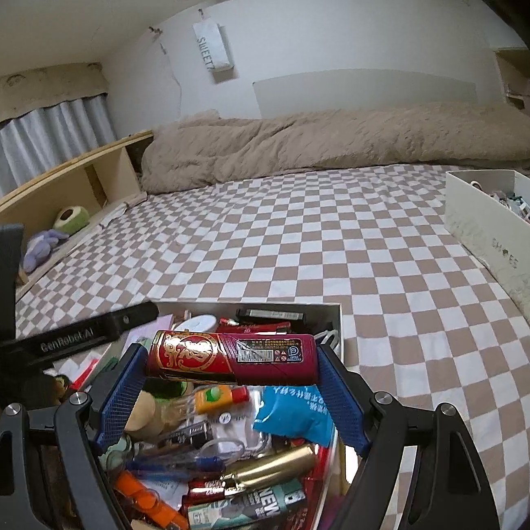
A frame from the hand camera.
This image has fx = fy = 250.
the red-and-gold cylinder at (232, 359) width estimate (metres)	0.022
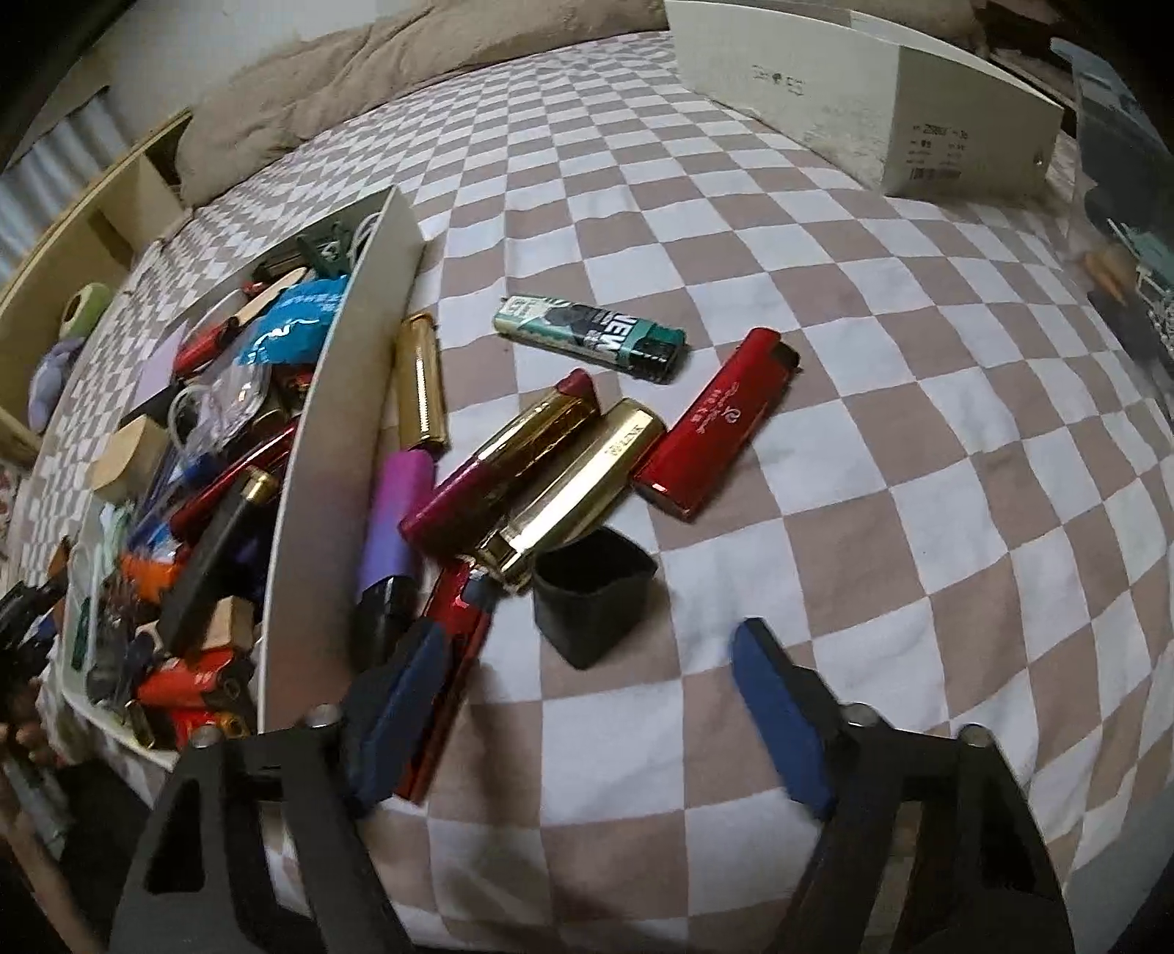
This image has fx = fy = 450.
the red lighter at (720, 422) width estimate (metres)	0.022
